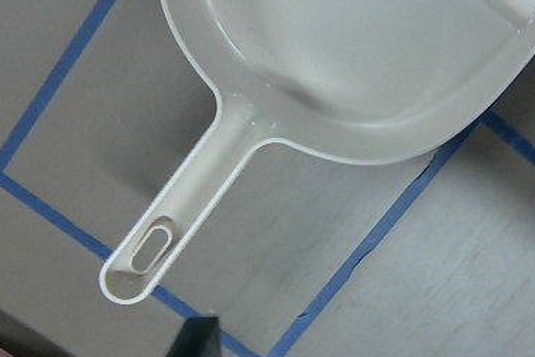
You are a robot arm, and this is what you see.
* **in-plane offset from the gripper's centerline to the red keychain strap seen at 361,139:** not visible
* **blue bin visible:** no
